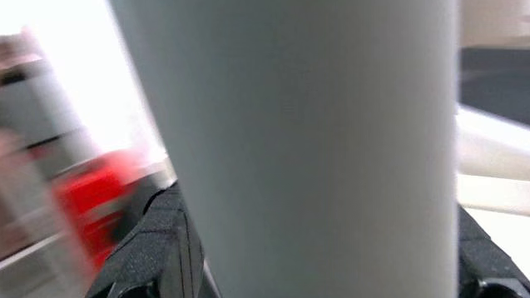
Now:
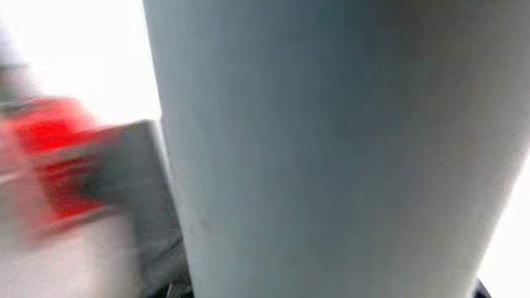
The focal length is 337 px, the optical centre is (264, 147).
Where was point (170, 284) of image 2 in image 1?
on the gripper
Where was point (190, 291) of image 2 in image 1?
on the gripper
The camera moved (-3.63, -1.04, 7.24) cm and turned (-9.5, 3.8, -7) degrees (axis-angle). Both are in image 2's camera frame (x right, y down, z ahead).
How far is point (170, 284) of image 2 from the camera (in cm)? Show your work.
In image 1: it moves with the camera, so can't triangulate
Estimated depth ≈ 6.7 cm
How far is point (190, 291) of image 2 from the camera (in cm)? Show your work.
In image 1: it moves with the camera, so can't triangulate
Estimated depth ≈ 6.6 cm
